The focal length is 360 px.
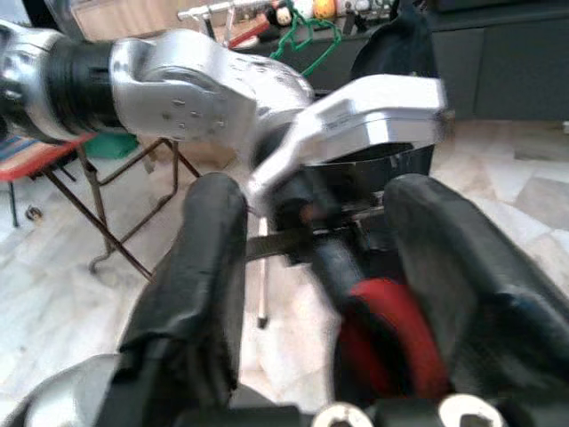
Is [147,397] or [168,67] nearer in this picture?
[147,397]

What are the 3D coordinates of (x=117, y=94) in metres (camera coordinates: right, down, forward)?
(-0.107, -0.074, 0.228)

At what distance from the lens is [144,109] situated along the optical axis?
235 millimetres

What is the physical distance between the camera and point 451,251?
0.07 meters

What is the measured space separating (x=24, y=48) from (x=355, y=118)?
0.716 ft

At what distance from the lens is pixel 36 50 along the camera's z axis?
22.5 centimetres

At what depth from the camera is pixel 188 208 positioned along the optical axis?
0.08m

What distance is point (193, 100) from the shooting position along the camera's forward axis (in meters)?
0.23

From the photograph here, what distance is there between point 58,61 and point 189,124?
0.292 feet

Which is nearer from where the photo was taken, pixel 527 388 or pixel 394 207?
pixel 527 388

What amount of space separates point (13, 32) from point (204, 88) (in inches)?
4.93

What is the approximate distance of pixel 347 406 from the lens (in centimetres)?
6.2

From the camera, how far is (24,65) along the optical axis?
223mm

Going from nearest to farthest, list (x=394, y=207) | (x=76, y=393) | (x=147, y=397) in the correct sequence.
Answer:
(x=147, y=397)
(x=394, y=207)
(x=76, y=393)

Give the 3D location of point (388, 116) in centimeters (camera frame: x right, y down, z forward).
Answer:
(3.8, -3.5, 13.3)

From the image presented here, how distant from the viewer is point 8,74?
221mm

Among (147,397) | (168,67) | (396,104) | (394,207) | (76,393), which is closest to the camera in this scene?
(147,397)

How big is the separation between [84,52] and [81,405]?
0.845 feet

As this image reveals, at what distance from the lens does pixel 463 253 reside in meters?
0.07

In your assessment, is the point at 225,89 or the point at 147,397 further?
the point at 225,89

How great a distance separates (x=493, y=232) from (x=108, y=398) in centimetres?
7.9

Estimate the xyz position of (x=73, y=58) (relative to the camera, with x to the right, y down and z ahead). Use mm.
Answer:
(-137, -98, 230)
